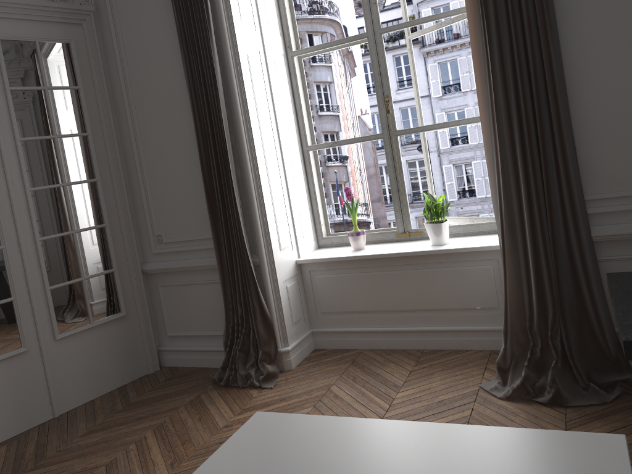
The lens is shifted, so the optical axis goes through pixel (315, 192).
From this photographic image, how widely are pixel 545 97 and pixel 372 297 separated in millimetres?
1784

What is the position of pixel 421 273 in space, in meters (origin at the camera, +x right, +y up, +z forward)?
(0.71, -0.55, 3.67)

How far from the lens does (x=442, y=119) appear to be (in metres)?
6.63

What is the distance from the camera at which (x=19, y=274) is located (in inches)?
138

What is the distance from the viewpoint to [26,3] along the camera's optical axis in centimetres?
363

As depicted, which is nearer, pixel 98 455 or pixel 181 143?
pixel 98 455

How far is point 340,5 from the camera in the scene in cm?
684

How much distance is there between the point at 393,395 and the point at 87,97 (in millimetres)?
2906

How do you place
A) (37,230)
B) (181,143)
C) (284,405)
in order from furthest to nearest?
(181,143) → (37,230) → (284,405)

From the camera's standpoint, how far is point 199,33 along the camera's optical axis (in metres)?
3.63

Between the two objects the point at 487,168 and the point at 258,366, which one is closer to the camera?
the point at 487,168

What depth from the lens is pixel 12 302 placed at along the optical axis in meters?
3.46

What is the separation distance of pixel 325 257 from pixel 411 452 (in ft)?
8.91

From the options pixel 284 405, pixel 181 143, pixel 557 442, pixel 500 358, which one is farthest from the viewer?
pixel 181 143

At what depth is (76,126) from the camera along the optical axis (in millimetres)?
3859

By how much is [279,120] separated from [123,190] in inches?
50.2

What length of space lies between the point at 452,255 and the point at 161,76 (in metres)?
2.39

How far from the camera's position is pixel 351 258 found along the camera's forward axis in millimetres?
3813

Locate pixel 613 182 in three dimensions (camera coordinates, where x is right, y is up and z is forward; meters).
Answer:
(1.54, 0.05, 2.82)

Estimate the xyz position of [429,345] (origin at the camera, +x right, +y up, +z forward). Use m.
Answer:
(0.77, -1.03, 3.70)

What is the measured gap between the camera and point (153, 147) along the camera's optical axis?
4.04 m

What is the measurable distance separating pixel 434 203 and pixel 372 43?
4.04ft

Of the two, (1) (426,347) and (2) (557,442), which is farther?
(1) (426,347)
